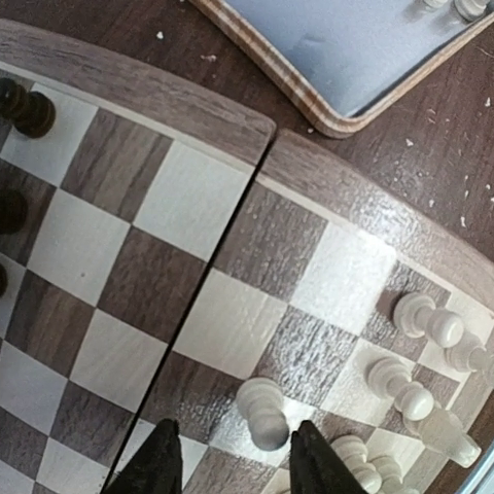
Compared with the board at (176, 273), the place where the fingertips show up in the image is lower.
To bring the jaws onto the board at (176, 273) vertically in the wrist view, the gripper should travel 1.4 inches up.
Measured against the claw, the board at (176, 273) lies left.
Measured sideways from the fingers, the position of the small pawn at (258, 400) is 0.3 inches to the right.
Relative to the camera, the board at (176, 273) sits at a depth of 4.3 inches.
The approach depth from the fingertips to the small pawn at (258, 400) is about 0.6 inches.
